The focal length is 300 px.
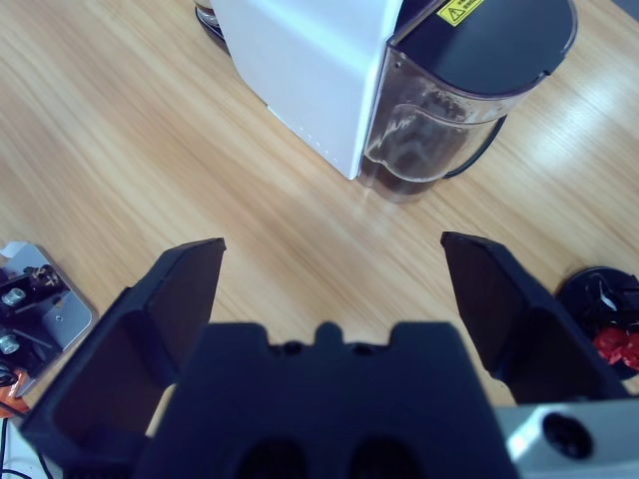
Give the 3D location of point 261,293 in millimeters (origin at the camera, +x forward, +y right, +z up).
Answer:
(293, -66, -40)

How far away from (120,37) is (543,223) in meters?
0.518

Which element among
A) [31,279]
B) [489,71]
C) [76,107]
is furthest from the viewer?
[76,107]

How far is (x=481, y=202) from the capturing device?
0.309 metres

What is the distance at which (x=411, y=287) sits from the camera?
29.5cm

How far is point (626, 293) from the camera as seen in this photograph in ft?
0.893

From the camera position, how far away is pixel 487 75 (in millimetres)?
144

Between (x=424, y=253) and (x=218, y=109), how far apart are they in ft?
0.890

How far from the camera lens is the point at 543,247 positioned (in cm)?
30.1

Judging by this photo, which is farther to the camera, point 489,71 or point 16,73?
point 16,73

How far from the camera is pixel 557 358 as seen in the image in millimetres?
70

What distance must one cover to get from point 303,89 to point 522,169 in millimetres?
244

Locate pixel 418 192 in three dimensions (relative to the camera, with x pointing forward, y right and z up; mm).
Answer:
(277, 85, 58)

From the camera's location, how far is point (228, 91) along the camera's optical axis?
32.8 centimetres

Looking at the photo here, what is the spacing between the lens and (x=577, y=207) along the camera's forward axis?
308mm

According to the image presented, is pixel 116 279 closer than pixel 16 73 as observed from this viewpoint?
Yes

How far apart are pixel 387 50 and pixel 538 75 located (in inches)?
2.96

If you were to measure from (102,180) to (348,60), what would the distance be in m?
0.289

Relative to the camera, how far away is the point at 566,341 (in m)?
0.067

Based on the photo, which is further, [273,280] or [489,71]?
[273,280]

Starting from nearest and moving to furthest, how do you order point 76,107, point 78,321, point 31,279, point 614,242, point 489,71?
point 489,71 → point 31,279 → point 78,321 → point 614,242 → point 76,107

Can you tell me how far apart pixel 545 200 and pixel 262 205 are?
0.972 feet

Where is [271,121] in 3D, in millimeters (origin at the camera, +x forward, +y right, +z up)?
(323, -62, 144)
